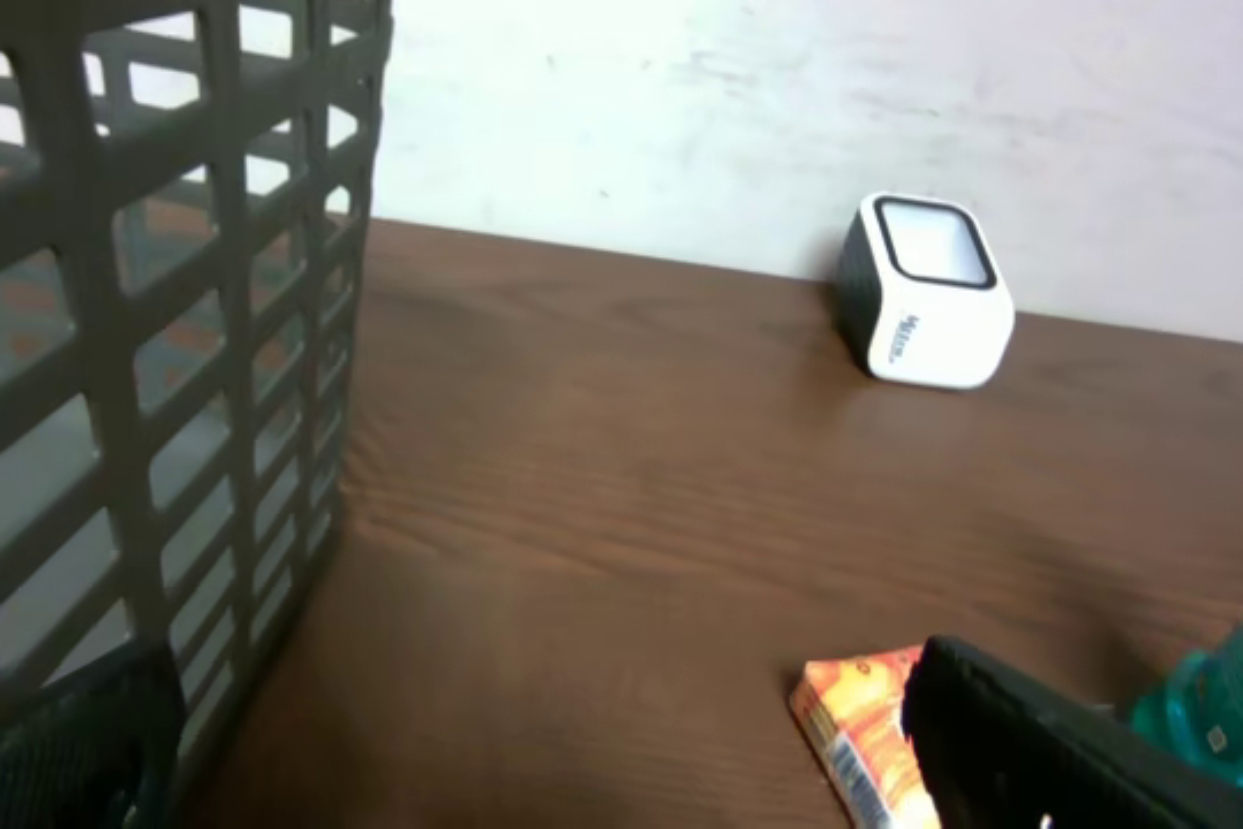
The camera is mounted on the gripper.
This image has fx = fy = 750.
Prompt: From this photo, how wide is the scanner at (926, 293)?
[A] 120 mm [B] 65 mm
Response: [A] 120 mm

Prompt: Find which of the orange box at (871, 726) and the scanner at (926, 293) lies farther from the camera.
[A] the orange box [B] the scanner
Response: [B] the scanner

